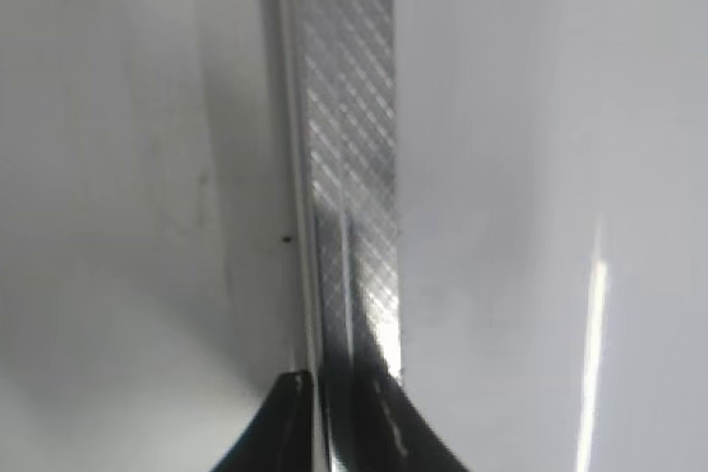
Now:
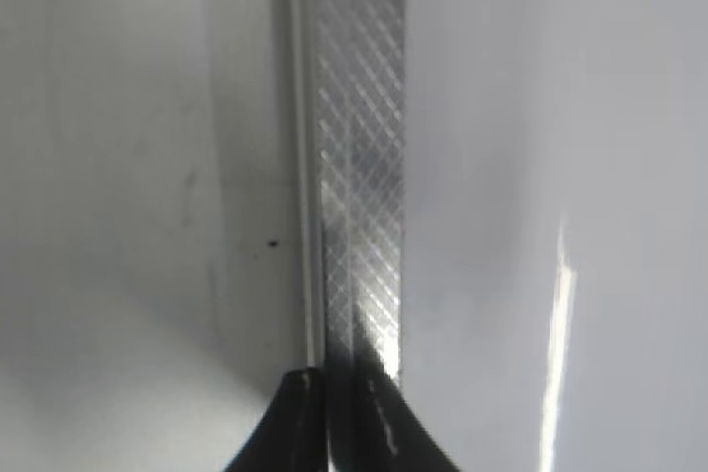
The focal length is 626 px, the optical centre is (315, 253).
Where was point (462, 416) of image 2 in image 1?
[476, 416]
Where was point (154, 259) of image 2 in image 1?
[163, 263]
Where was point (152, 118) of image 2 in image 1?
[157, 123]
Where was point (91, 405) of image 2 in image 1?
[104, 407]
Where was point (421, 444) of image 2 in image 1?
on the gripper
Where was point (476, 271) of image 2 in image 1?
[486, 269]
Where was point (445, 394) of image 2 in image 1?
[458, 395]
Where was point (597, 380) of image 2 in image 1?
[616, 379]
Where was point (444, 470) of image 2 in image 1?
on the gripper
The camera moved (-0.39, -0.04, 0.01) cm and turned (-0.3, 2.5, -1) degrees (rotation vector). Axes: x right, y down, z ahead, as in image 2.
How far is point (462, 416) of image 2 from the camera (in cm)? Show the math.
In image 1: (476, 416)
Lens distortion: small
With the camera's turn undone = (476, 416) rotated by (0.3, -2.5, 1) degrees = (444, 413)
Disparity in x = 444 - 462 = -18 px
Pixels from centre = 444 - 315 = 129 px
Depth = (focal length × move right - pixels from centre × move ahead) / disparity = (626 × (-0.39) - 129 × 0.01) / (-18) = (-244.14 - 1.29) / (-18) = -245.43 / (-18) = 13.6 cm
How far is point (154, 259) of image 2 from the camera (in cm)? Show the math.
In image 1: (163, 263)
Lens distortion: small
With the camera's turn undone = (163, 263) rotated by (0.3, -2.5, 1) degrees = (134, 257)
Disparity in x = 134 - 154 = -20 px
Pixels from centre = 134 - 315 = -181 px
Depth = (focal length × move right - pixels from centre × move ahead) / disparity = (626 × (-0.39) - (-181) × 0.01) / (-20) = (-244.14 - (-1.81)) / (-20) = -242.33 / (-20) = 12.1 cm
